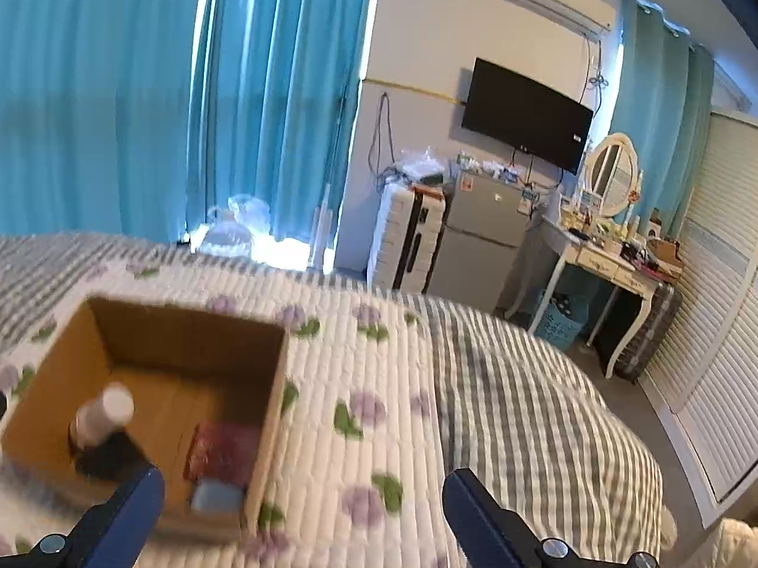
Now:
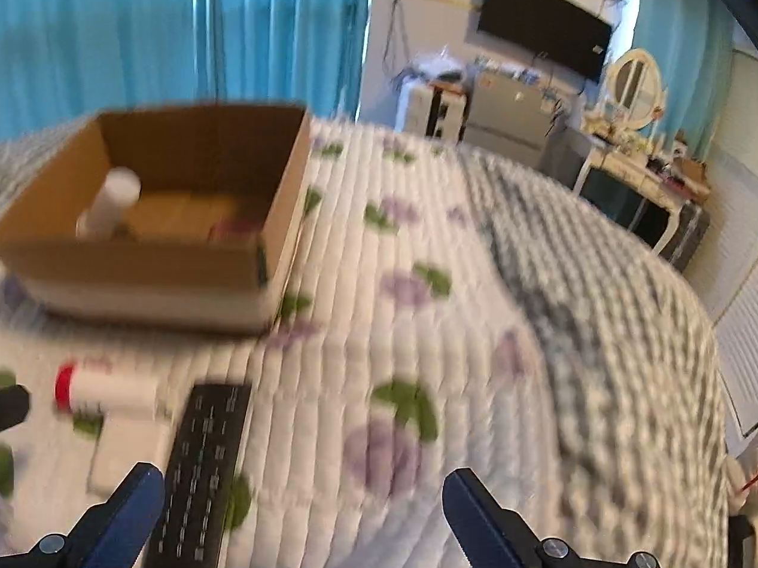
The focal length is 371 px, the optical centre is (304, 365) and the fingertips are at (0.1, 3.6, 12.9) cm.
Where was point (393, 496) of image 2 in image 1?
out of view
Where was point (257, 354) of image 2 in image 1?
[239, 560]
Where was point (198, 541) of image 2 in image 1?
out of view
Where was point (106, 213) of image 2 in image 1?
[104, 423]
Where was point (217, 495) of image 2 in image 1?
out of view
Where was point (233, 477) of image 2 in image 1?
out of view
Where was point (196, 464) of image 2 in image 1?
out of view
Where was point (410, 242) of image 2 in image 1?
[372, 449]
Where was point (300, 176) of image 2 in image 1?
[280, 383]
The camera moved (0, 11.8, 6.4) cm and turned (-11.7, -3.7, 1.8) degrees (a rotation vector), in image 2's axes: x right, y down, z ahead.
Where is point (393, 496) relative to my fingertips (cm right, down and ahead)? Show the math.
In image 1: out of view, so can't triangulate
Depth by eye ≈ 18.8 cm
Right of the camera ≈ 4.8 cm
Down from the camera ≈ 7.1 cm
From the fingertips = (right, down, depth) - fingertips = (4.8, 7.1, 18.8) - (0.1, 3.6, 12.9) = (4.7, 3.5, 5.9) cm
If I closed now, would that point be between the fingertips? no
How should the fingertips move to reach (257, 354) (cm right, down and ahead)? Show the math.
In image 1: (239, 560)
Lens distortion: too large to triangulate
Depth by eye ≈ 25.9 cm
Right of the camera = (x - centre x) · depth / focal length = (257 - 304) · 25.9 / 371 = -3.3 cm
Down from the camera = (y - centre y) · depth / focal length = (354 - 365) · 25.9 / 371 = -0.8 cm
From the fingertips = (right, down, depth) - fingertips = (-3.3, -0.8, 25.9) - (0.1, 3.6, 12.9) = (-3.4, -4.4, 13.0) cm
If I closed now, would that point be between the fingertips? no
